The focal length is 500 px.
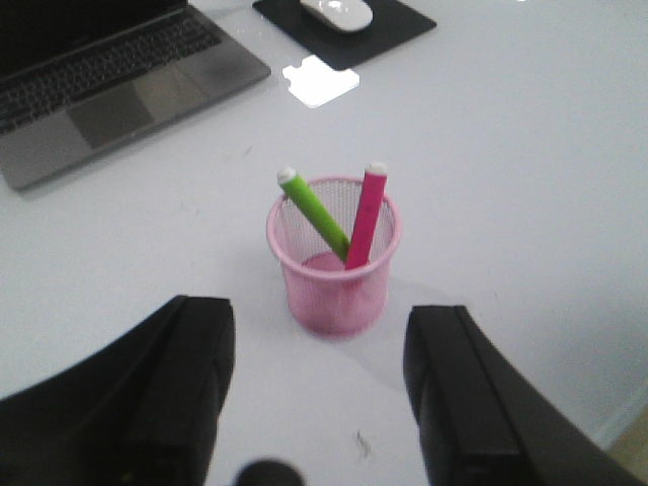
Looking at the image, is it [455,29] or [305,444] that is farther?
[455,29]

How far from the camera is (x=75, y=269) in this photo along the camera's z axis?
43.3 centimetres

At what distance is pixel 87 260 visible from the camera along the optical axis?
43.9cm

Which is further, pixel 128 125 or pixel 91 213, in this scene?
pixel 128 125

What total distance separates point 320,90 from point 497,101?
7.66 inches

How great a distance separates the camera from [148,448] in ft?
0.248

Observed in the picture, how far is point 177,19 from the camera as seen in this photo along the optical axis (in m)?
0.658

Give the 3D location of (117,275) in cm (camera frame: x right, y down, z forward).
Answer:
(-17.7, 4.7, 42.7)

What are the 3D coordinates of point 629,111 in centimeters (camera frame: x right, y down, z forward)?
(31.5, -11.2, 51.8)

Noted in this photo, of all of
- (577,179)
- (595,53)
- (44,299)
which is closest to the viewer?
(44,299)

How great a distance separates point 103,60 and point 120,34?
5.6 centimetres

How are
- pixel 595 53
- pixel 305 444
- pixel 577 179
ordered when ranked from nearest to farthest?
pixel 305 444
pixel 577 179
pixel 595 53

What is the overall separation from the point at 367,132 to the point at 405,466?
0.319 meters

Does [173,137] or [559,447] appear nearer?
[559,447]

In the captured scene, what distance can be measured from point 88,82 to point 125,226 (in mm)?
225

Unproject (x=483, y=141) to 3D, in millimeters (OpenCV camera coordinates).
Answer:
(160, -80, 504)

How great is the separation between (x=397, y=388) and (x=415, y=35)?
0.443m

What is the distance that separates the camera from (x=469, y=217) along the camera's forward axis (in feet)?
1.464

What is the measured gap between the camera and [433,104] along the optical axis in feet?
1.779

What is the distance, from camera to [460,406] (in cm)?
8.2

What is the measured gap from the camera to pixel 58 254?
44.4 cm

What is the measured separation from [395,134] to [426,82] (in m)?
0.093

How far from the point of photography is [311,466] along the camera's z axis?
0.329 metres
